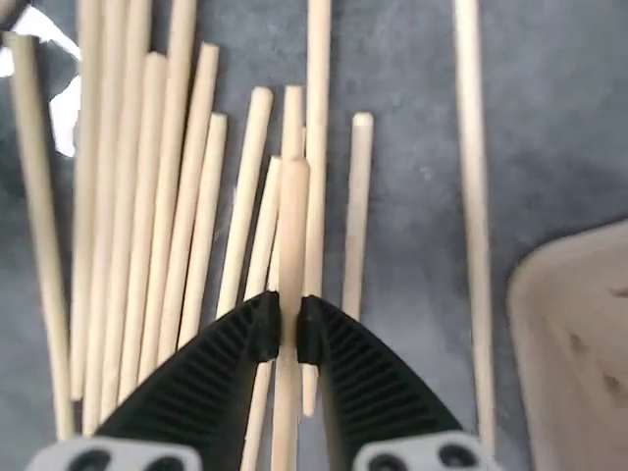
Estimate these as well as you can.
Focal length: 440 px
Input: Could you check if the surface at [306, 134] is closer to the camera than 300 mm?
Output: yes
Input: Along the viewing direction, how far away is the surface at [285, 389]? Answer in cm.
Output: 14.4 cm, roughly.
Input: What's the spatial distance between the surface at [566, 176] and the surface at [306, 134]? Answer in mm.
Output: They're about 90 mm apart.
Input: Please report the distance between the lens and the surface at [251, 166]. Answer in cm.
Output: 14.4 cm or so.
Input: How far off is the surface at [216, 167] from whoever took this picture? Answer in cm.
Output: 14.3 cm.
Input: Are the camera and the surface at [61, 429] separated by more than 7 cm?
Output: yes
